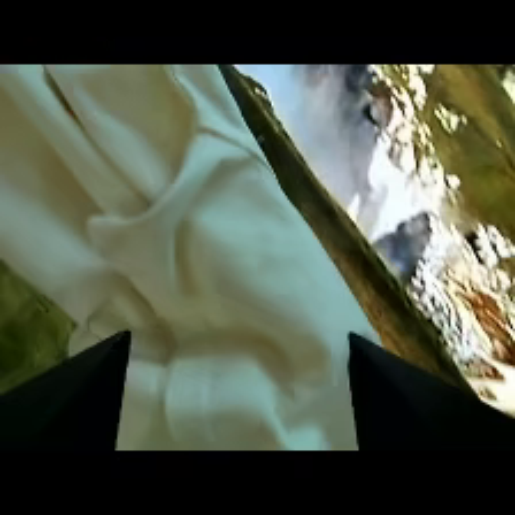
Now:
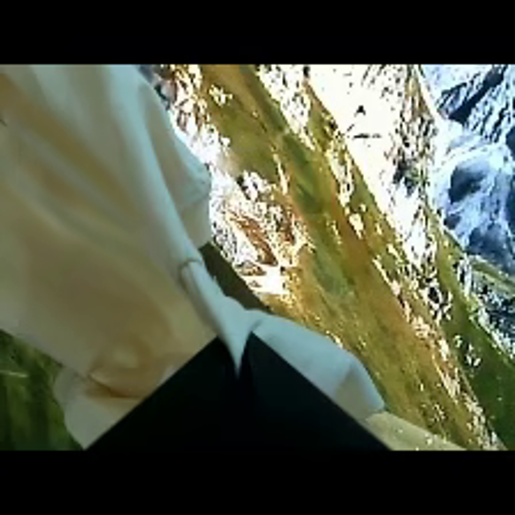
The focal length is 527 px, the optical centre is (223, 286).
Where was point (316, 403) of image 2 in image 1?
on the gripper
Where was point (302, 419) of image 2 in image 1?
on the gripper
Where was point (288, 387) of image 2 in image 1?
on the gripper
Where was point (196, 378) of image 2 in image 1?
on the gripper
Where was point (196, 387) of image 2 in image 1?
on the gripper
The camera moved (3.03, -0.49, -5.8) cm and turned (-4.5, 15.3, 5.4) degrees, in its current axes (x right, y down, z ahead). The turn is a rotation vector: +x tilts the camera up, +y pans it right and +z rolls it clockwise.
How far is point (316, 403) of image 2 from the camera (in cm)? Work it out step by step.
Same point in image 1: it moves with the camera, so can't triangulate
Estimated depth ≈ 11.6 cm
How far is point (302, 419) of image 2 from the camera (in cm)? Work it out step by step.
Same point in image 1: it moves with the camera, so can't triangulate
Estimated depth ≈ 10.8 cm
